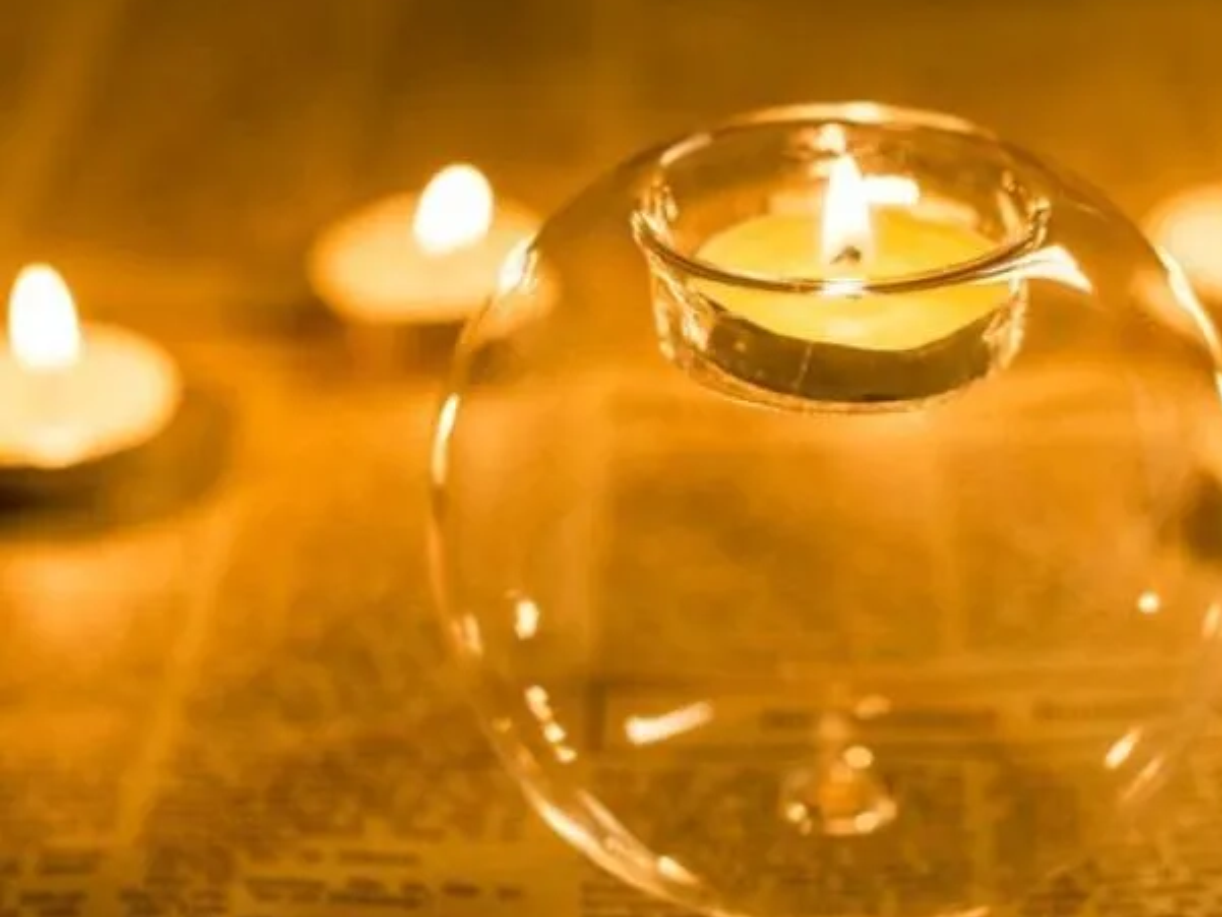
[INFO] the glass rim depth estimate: 33 cm
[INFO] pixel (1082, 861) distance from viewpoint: 37 cm
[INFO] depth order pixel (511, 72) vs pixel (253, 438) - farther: pixel (511, 72)
